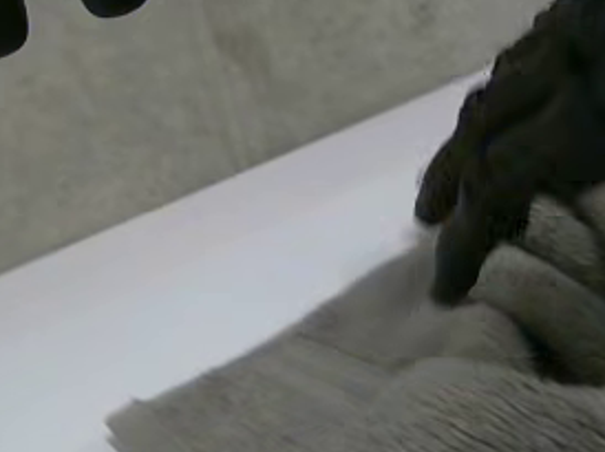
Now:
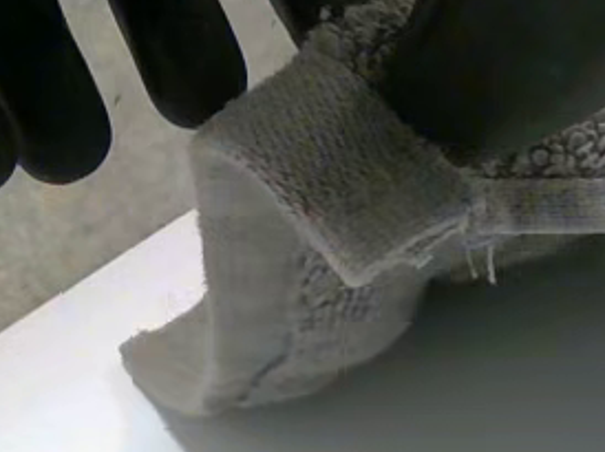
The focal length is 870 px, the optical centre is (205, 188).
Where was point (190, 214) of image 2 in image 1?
[29, 266]
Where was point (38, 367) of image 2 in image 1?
out of view
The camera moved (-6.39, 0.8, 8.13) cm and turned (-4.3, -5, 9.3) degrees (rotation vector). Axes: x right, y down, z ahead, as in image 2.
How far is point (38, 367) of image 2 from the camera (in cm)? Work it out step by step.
Same point in image 1: out of view, so can't triangulate
Estimated depth: about 53.6 cm
